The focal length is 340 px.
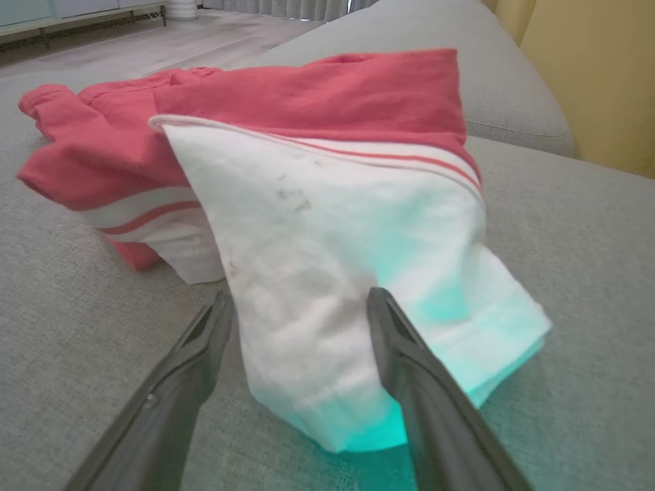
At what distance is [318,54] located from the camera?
60.3cm

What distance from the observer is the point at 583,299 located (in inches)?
6.23

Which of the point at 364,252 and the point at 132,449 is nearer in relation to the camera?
the point at 132,449

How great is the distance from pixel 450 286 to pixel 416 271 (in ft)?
0.037

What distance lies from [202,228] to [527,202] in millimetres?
193

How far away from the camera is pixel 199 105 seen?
145mm

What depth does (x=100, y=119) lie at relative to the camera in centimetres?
20.9

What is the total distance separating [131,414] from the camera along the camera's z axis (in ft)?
0.198

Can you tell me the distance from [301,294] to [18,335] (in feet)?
0.380

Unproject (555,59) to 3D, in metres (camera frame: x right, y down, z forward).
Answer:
(0.501, -0.409, 0.804)

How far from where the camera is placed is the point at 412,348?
0.274 feet

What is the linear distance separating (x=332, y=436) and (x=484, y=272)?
0.074 m

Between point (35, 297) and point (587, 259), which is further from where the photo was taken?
point (587, 259)

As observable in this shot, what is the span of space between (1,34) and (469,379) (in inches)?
98.32

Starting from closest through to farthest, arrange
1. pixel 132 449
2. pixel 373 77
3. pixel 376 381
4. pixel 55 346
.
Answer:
pixel 132 449, pixel 376 381, pixel 55 346, pixel 373 77

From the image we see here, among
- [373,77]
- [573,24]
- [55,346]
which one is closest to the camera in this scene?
[55,346]

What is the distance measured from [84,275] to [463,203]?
0.523 feet

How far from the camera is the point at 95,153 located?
106 mm

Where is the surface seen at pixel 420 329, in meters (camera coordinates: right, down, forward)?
(0.028, 0.026, 0.104)

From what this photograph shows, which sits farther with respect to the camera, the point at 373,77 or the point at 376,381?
the point at 373,77

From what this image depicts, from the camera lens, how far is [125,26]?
259.7 cm

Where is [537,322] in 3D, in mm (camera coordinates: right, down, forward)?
(66, 25, 111)

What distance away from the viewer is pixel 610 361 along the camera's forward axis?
0.440 ft
